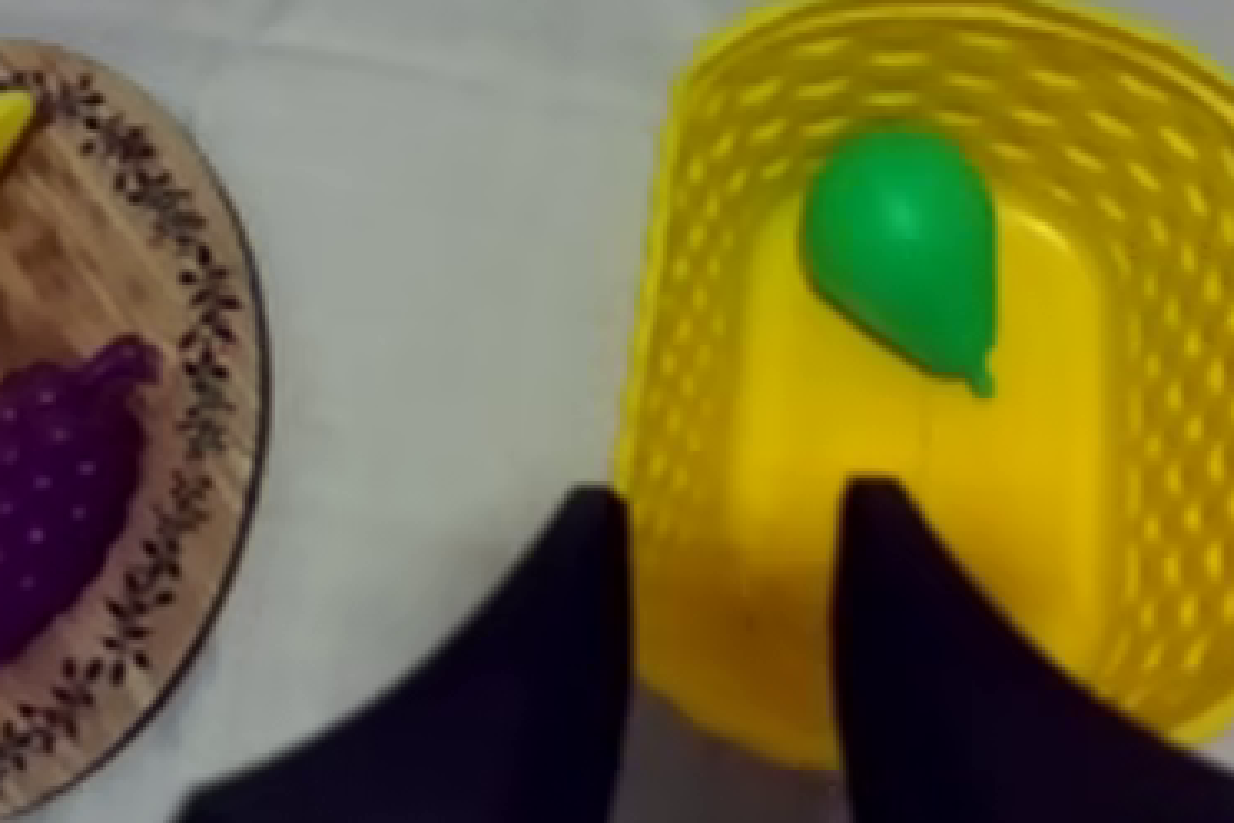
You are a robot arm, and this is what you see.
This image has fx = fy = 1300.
How far away does the yellow lattice basket at (1212,366) sit from the point where this was shot?
Answer: 371 millimeters
width of the green toy pear at (900,250)?
Answer: 60 millimeters
What is the depth value of the green toy pear at (900,250)?
Answer: 389 millimeters
